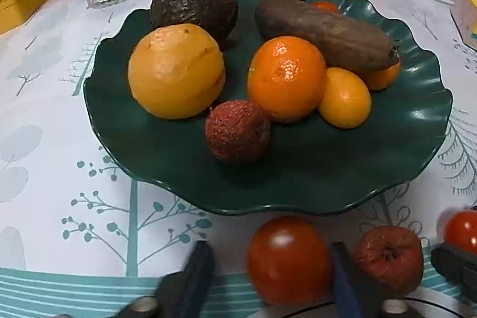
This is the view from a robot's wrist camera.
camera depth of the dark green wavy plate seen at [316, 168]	14 centimeters.
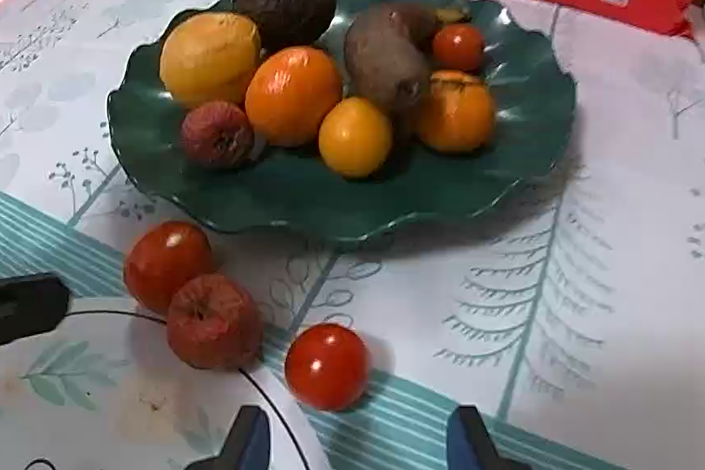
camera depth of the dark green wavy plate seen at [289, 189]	21 centimeters.
